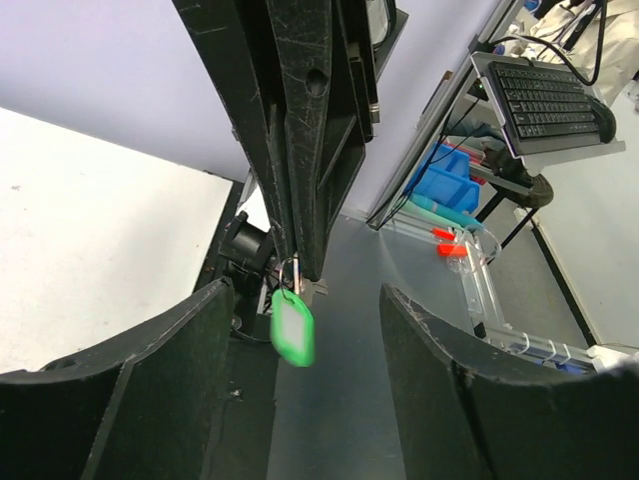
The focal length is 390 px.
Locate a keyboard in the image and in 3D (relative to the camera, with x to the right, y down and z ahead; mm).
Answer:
[544,95], at (371, -243, 634)

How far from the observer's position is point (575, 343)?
2.14 metres

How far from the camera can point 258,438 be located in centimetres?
49.9

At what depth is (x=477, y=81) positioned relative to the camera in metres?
0.68

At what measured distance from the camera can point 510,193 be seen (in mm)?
1493

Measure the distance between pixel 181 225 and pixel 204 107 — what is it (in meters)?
0.23

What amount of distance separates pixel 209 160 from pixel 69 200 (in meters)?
0.28

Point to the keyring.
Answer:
(293, 327)

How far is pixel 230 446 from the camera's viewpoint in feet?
1.58

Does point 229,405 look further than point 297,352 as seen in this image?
Yes

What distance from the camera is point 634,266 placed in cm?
206.7

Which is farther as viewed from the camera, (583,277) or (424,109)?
(583,277)

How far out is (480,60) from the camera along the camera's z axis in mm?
583

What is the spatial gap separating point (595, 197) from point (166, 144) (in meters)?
2.55

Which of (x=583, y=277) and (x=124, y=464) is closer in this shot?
(x=124, y=464)

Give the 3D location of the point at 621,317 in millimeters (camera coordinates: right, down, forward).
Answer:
(1630, 390, 2078)

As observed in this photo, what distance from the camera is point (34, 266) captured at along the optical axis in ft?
1.79

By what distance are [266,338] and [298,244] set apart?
1.498 ft

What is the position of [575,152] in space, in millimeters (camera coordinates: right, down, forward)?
(433, -154, 651)
